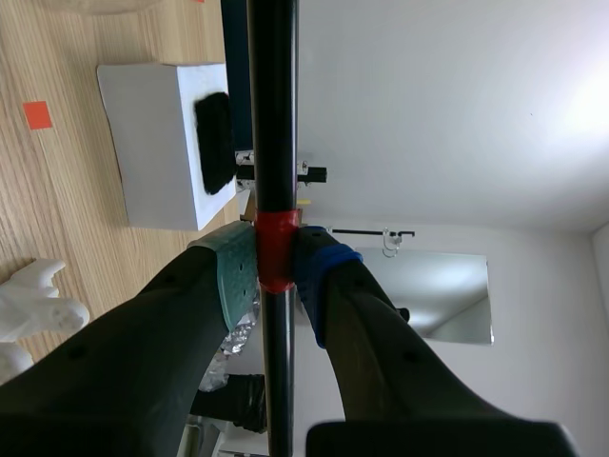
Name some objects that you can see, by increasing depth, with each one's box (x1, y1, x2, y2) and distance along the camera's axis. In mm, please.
1. white plastic figurine: [0, 259, 89, 384]; 242 mm
2. red square sticker: [23, 101, 51, 129]; 267 mm
3. white box: [97, 64, 236, 230]; 328 mm
4. wall mirror: [356, 248, 493, 345]; 2535 mm

